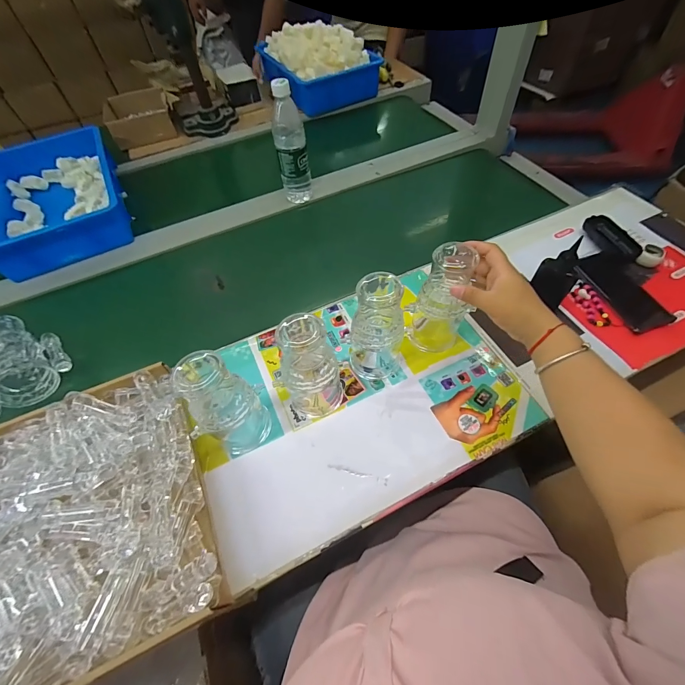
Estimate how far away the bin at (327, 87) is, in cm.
107.5
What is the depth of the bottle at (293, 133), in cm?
68.3
